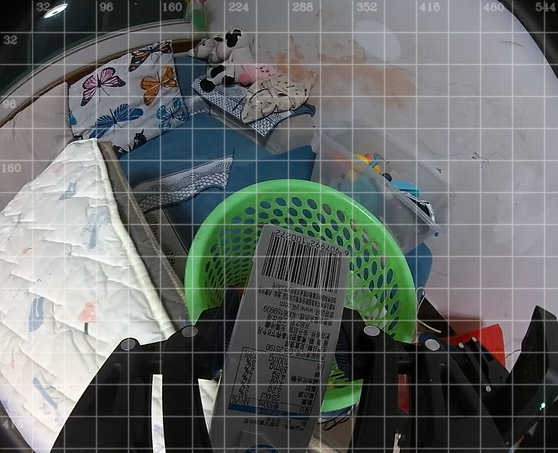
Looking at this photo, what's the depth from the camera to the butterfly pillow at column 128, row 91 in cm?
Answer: 59.4
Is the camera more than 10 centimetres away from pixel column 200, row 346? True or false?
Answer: False.
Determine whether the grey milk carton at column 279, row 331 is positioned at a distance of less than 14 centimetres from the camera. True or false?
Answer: True.
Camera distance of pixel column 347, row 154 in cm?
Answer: 47.7
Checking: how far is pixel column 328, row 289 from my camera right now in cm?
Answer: 7.7
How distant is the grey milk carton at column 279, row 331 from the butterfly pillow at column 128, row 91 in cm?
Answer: 106.7
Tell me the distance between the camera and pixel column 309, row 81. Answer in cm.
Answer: 74.6
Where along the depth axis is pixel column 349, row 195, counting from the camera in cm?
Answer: 56.2
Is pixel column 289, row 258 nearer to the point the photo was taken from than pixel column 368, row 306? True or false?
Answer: True.
